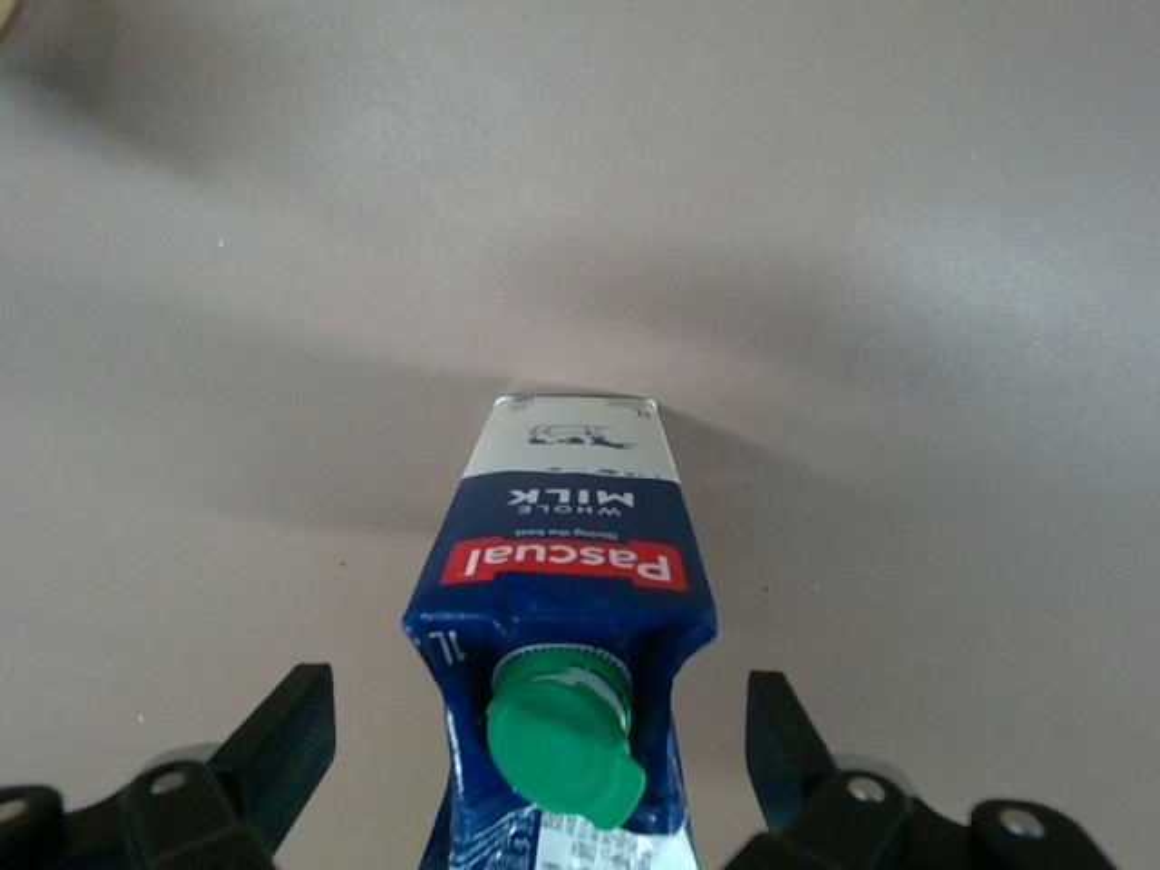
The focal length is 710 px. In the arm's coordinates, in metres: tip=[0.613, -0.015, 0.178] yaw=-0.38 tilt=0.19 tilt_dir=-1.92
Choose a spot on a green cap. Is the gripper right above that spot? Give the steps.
Green cap: pixel (562, 698)
Where the gripper would land: (541, 708)
Gap right in the image ≈ 0.007 m
Gap up in the image ≈ 0.021 m
Image right, in the arm's axes = (cos(yaw), sin(yaw)) = (cos(-0.38), sin(-0.38)) = (0.929, -0.371)
Image up, in the arm's axes = (-sin(yaw), cos(yaw)) = (0.371, 0.929)
Move = gap right × image right + gap up × image up = 0.007 × (0.929, -0.371) + 0.021 × (0.371, 0.929) = (0.014, 0.017) m
Target = tip + move = (0.613, -0.015) + (0.014, 0.017) = (0.627, 0.002) m
Length of the move = √(0.014² + 0.017²) = 0.022 m
Lined up (within 0.02 m)? 0.022 ≥ 0.02, so no
